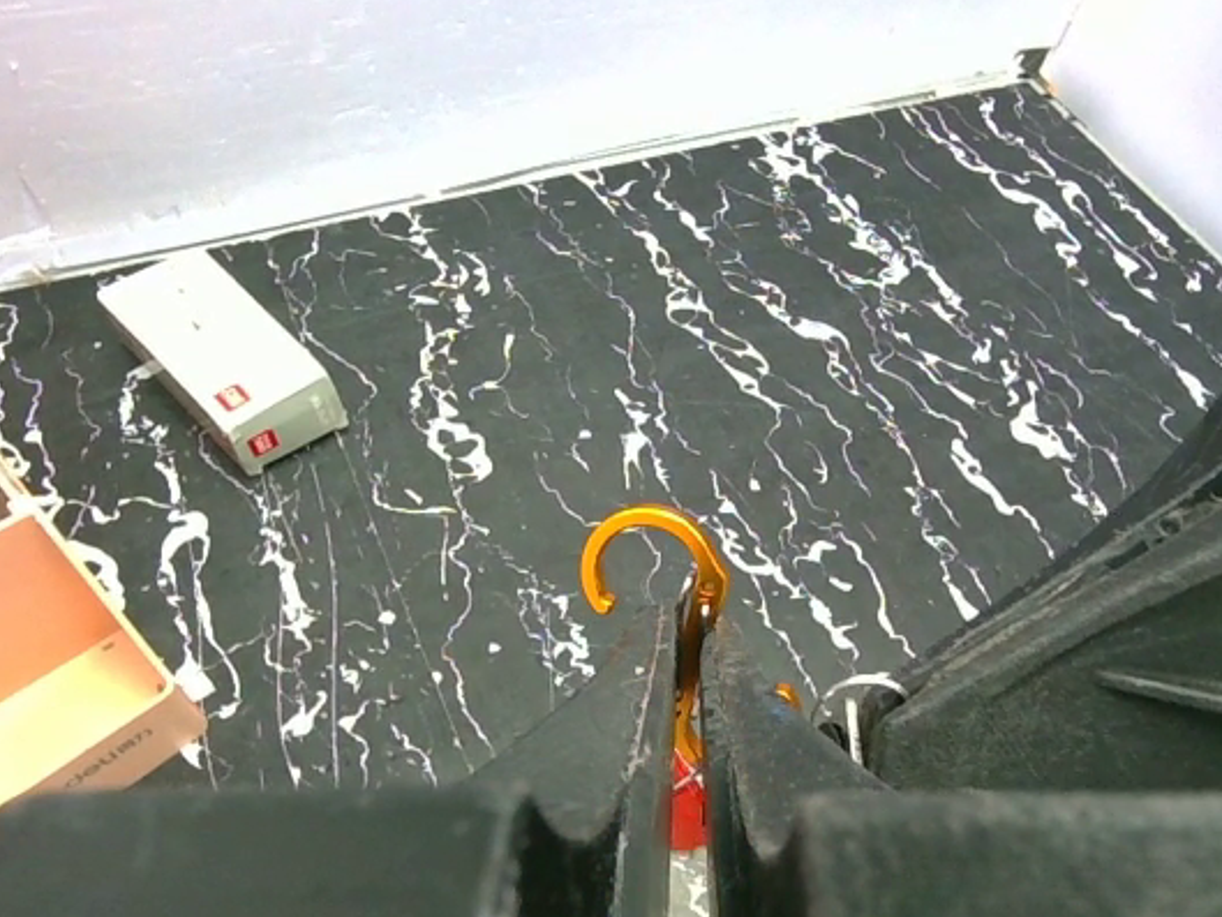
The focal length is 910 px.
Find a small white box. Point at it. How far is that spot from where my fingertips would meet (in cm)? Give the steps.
Where the fingertips would meet: pixel (688, 638), depth ≈ 14.9 cm
Small white box: pixel (220, 361), depth ≈ 41.3 cm
Ahead = object depth - fingertip depth = 41.3 - 14.9 = 26.4 cm
Right of the fingertips ≈ -21.8 cm
Down from the fingertips ≈ -9.3 cm
Distance = √(ahead² + right² + down²) = √(26.4² + (-21.8)² + (-9.3)²) = 35.5 cm
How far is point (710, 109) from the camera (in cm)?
62.0
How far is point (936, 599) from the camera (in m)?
0.444
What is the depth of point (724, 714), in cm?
9.9
